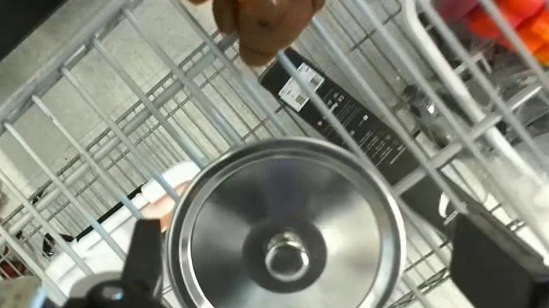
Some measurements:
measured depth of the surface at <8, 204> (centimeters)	98.3
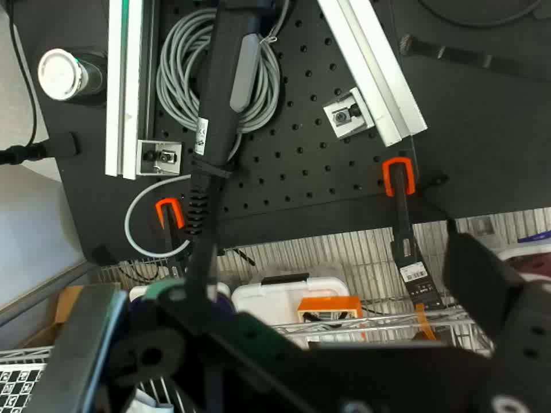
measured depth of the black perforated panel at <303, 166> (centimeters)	47.4
